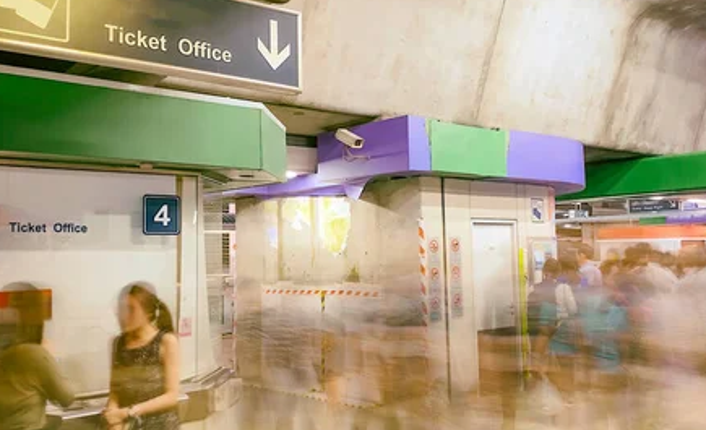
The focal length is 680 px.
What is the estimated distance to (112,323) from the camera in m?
4.98

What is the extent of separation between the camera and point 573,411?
6.38m

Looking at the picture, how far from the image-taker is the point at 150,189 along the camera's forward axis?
17.2ft

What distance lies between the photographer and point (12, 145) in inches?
169

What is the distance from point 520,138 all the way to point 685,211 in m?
8.74

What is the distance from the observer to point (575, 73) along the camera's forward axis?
8951 millimetres

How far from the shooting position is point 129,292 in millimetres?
4099

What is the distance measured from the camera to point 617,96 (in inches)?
382

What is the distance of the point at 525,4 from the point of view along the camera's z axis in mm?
7860

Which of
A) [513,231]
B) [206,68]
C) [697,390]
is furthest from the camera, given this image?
[513,231]

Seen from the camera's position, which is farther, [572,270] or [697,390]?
[572,270]

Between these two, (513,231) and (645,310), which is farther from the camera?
(513,231)

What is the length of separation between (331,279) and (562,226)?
12.2 m

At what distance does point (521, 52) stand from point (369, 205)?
2.63 m

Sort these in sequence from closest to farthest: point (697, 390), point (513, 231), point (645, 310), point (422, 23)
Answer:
point (697, 390) → point (645, 310) → point (422, 23) → point (513, 231)

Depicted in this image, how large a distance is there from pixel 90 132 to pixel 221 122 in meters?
0.96

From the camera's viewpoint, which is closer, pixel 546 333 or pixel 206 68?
pixel 206 68

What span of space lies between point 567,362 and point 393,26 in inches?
146

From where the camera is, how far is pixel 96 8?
339cm

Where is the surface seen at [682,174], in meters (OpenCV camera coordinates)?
(5.30, -0.65, 10.67)

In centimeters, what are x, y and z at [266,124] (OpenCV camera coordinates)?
(-68, -72, 544)

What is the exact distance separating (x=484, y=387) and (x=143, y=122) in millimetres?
5484

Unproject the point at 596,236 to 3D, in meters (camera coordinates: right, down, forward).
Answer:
(6.84, 0.59, 18.71)
